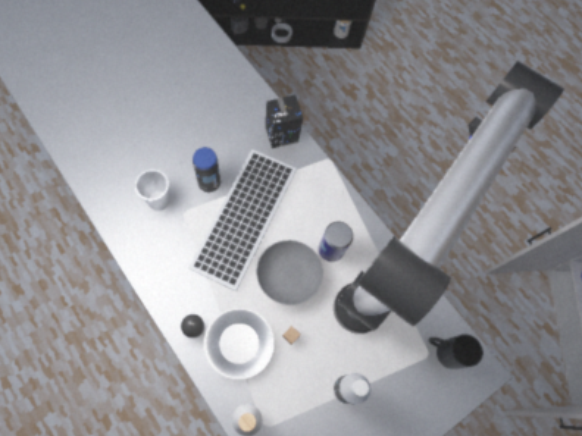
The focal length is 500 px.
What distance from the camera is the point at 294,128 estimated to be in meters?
1.274

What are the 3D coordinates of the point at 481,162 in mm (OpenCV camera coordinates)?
(308, -91, 844)

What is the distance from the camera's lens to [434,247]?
29.39 inches

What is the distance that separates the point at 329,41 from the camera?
96.37 inches

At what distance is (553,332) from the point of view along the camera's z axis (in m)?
2.056

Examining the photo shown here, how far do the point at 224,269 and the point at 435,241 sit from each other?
59.0 centimetres

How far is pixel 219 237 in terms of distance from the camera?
1.232 meters

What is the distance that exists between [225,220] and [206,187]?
9.7 centimetres

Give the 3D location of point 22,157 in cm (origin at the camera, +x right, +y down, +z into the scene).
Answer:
(-117.6, -26.4, 213.5)

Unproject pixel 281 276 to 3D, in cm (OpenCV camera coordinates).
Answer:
(-2.4, 14.2, 122.0)

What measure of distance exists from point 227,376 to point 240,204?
414mm

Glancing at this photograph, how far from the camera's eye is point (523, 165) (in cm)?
230.7

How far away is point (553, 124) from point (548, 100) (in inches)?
64.37

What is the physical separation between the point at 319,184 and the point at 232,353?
0.479 m

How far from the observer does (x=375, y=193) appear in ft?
7.236

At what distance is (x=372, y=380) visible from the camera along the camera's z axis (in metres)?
1.158

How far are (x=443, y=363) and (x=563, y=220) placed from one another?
1.367m

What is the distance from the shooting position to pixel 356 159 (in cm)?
225.5
